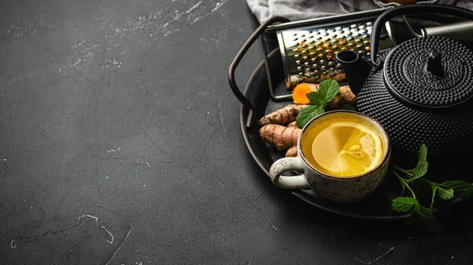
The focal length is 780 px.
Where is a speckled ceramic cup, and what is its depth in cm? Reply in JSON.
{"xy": [327, 180], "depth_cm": 65.1}
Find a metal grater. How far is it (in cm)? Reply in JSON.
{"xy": [324, 46], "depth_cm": 80.2}
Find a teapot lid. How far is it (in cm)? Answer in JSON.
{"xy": [432, 72], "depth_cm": 67.2}
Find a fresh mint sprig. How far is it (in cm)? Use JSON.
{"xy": [435, 187], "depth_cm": 67.5}
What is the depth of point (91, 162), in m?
0.784
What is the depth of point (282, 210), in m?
0.723
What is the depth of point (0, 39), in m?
0.923
